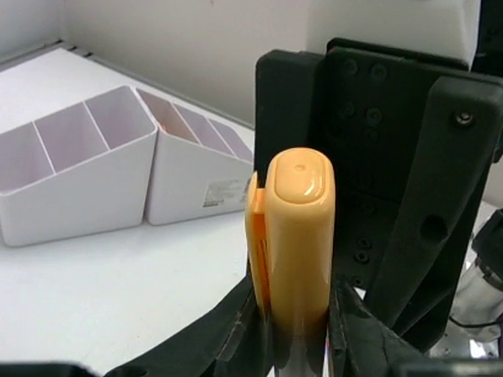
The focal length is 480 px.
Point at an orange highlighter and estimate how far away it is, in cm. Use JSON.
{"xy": [290, 214], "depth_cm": 9.0}
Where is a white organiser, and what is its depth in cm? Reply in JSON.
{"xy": [70, 171], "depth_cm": 45.4}
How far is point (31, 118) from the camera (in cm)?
64.1
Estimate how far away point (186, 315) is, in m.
0.493
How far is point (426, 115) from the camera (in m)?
0.139
